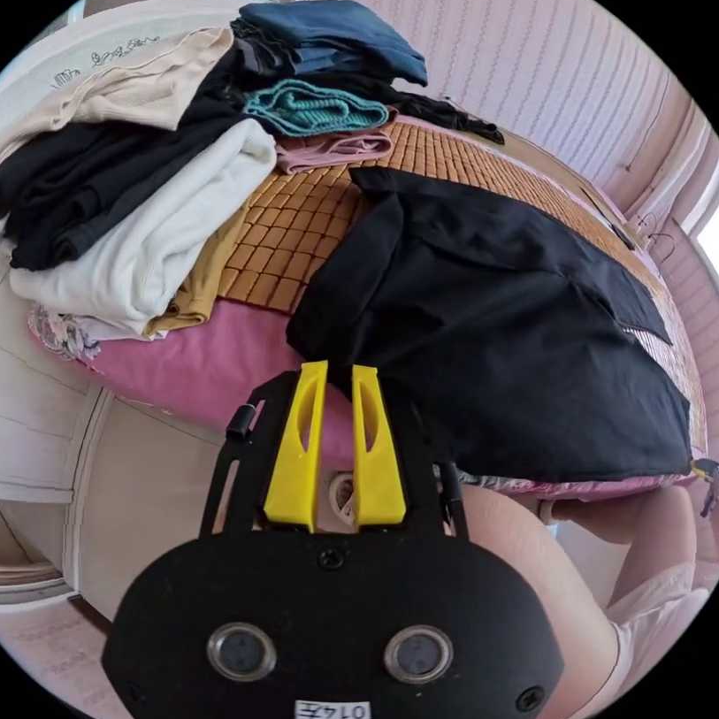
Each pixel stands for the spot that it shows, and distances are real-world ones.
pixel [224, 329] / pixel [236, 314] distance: 0.02 meters
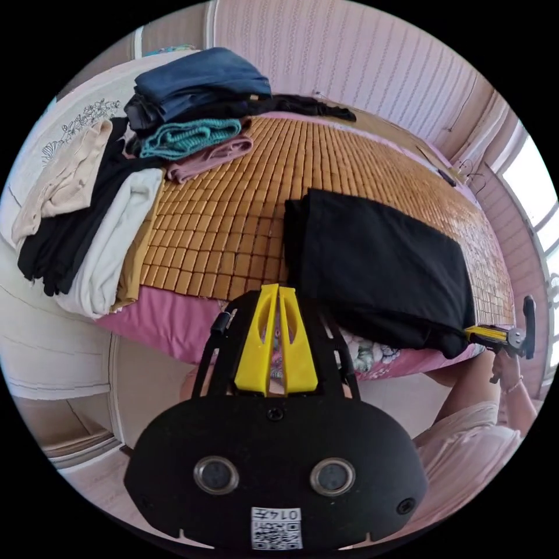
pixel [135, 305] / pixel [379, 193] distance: 0.62 meters
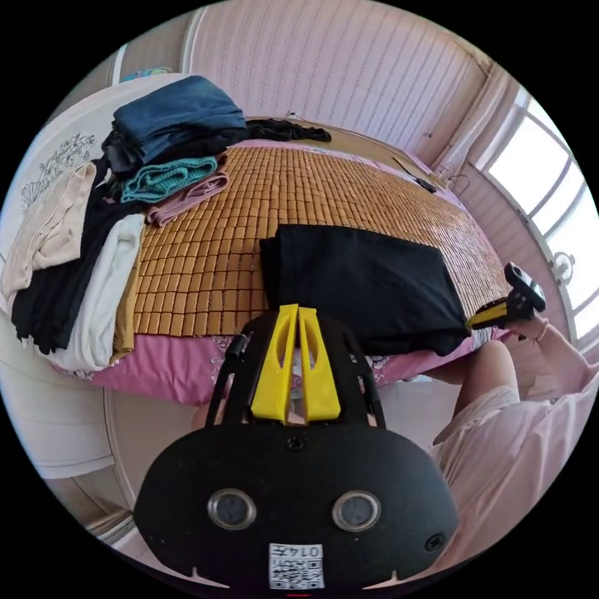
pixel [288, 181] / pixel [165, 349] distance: 0.54 meters
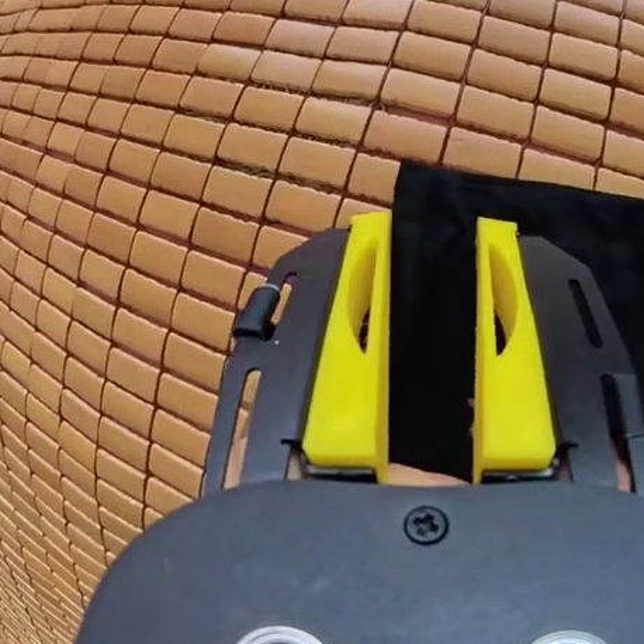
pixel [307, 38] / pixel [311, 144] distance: 0.06 meters
